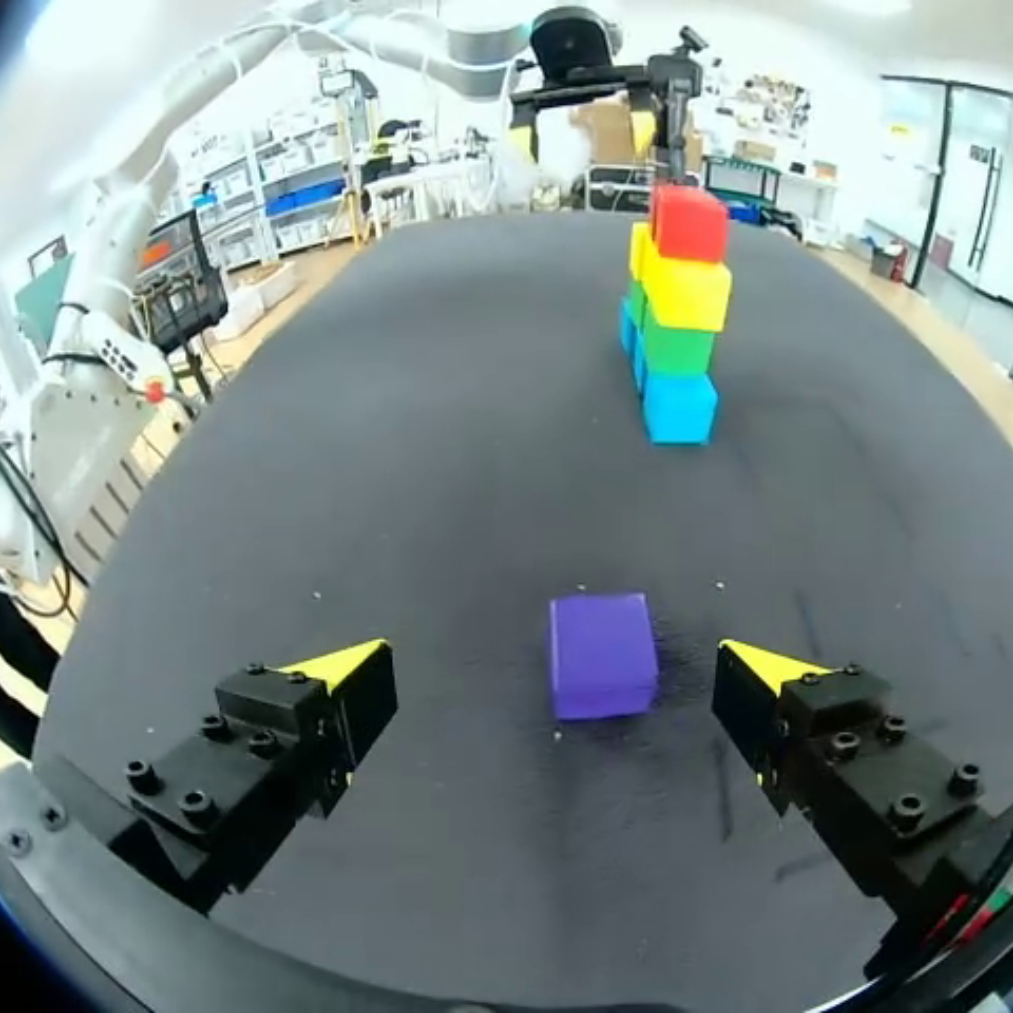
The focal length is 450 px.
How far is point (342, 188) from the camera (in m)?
2.958
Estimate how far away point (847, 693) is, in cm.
6.2
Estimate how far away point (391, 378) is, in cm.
27.4
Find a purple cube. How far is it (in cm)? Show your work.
Position in the image: (604, 653)
Edges: (549, 657), (657, 657)
Apparent size = 657 − 549 = 108 px
Physical size ≈ 3.0 cm
Depth = focal length × physical size / apparent size = 450 × 3.0 / 108 = 12.5 cm
